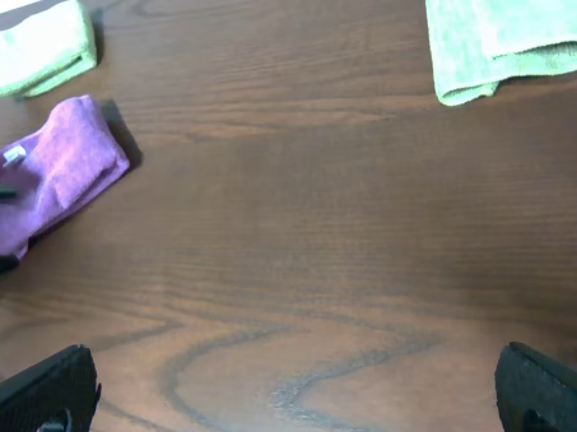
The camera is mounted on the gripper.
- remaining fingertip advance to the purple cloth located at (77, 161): 33 cm
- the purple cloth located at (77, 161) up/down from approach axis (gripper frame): 4 cm down
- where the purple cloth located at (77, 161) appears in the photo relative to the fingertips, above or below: above
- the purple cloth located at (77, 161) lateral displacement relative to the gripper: 22 cm to the left
